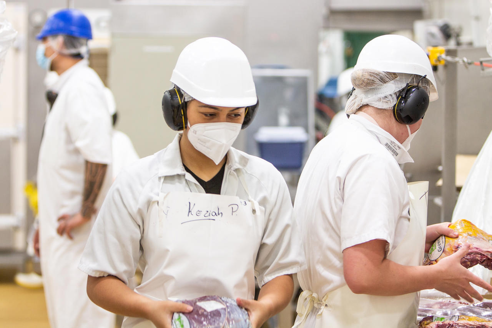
- distance from camera to the white face mask at (213, 138): 7.8 feet
- distance between the white hard hat at (215, 74) and the white face mask at (213, 138): 0.6 feet
- sensor-to-white hard hat at (215, 74) distance: 7.7 feet
